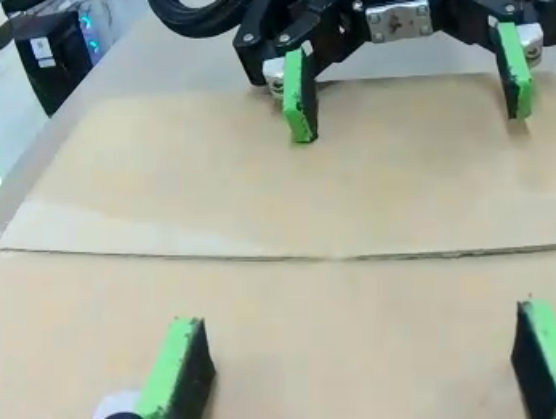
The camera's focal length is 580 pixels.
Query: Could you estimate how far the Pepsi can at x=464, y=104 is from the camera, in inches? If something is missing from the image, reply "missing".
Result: missing
Query: Tell me how far into the scene the spot at x=85, y=294 sits, measured from the camera. Report lengths in inches.
Result: 7.1 in
Query: Say how far the spot at x=69, y=384 is from the spot at x=521, y=182. Report lengths in inches.
Result: 6.6 in
Query: Does this frame include the box?
Result: yes
